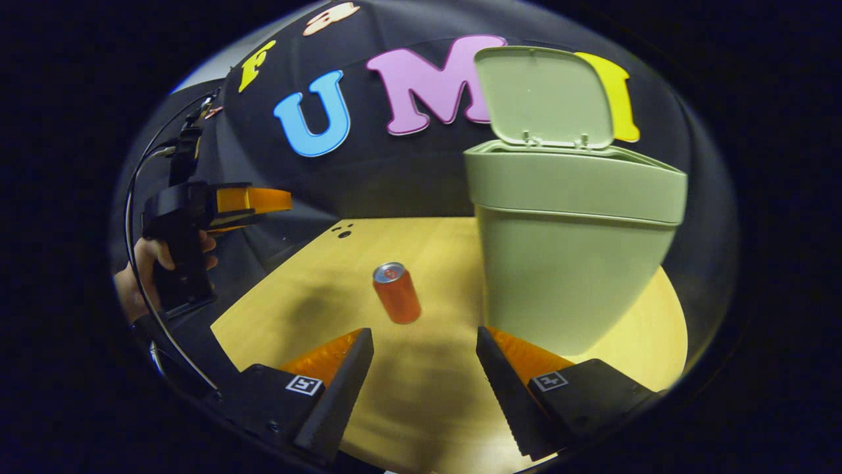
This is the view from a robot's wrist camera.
Next, the distance between the can located at (393,280) and the green bin located at (577,199).
(A) 260 mm (B) 509 mm
A
What's the actual width across the can?
(A) 30 mm (B) 9 mm (C) 16 mm (D) 57 mm
D
Can you see whether the can or the green bin is farther from the camera?
(A) the can (B) the green bin
A
